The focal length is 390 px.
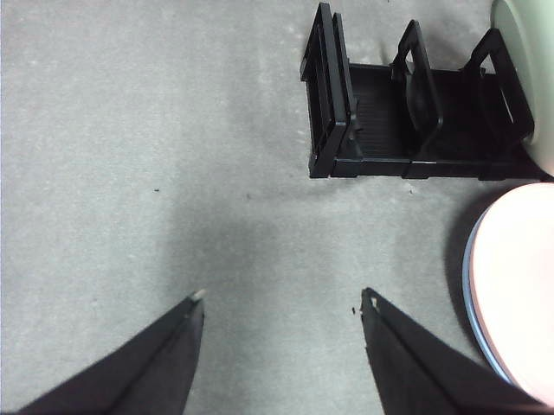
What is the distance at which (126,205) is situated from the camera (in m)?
0.309

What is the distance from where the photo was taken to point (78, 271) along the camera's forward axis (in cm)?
28.4

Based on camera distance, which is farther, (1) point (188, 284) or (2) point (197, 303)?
(1) point (188, 284)

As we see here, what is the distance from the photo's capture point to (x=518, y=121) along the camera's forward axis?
0.317m

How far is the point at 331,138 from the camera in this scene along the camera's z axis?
0.954 ft

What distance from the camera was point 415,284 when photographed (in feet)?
1.053

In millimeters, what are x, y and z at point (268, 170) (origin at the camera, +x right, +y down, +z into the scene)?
(-13, -32, 340)

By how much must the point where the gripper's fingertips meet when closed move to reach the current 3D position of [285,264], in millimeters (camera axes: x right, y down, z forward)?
(0, 16, 187)

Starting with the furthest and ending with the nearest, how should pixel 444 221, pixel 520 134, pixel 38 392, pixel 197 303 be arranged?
pixel 444 221, pixel 520 134, pixel 38 392, pixel 197 303

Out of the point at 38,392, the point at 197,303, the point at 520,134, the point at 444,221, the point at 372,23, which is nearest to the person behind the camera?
the point at 197,303

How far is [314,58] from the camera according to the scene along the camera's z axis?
13.71 inches

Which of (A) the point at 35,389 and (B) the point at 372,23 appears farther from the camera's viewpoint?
(B) the point at 372,23

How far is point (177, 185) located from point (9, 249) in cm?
12.6

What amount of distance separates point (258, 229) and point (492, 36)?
264 millimetres

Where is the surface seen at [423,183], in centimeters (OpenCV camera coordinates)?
(12.8, -2.2, 36.0)

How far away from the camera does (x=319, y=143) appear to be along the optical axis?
1.027 ft

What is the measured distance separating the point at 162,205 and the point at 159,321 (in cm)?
22.4

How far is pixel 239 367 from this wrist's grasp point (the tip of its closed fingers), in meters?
0.176

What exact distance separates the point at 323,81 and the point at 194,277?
0.186 metres

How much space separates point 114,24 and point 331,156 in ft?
0.819

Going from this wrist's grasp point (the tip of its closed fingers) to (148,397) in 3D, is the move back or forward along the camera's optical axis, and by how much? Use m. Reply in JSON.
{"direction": "back", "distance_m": 0.039}

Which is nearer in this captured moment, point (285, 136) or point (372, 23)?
point (285, 136)

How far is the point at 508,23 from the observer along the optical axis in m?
0.305

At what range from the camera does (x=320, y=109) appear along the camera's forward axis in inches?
13.18

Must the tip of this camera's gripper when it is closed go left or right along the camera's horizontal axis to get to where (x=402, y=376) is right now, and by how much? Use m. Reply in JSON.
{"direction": "right", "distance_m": 0.026}

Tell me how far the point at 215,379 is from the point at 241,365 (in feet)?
0.062

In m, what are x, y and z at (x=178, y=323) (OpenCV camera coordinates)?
(-0.026, 0.029, 0.099)
